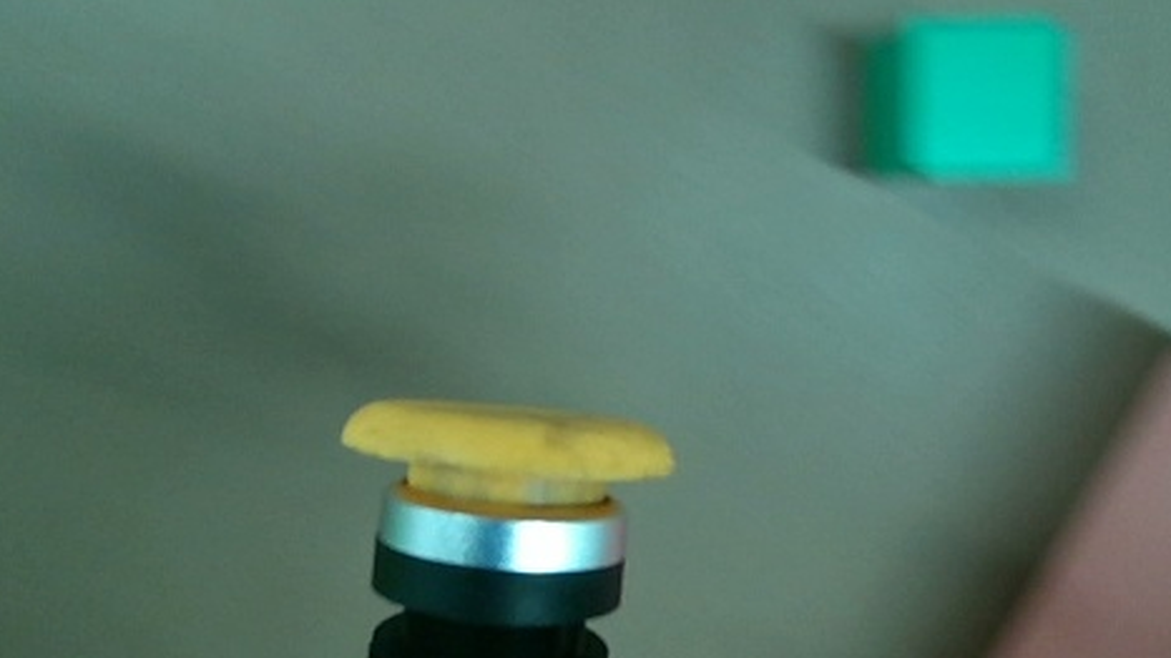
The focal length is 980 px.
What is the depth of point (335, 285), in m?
0.357
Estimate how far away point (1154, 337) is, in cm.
36.9
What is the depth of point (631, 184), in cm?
35.5
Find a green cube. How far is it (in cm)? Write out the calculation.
Location: (968, 94)
Edges: (868, 100), (1069, 100)
Apparent size = 1069 - 868 = 201 px
Real size: about 6.4 cm
Distance from the camera = focal length * real size / apparent size = 980 * 6.4 / 201 = 31.2 cm
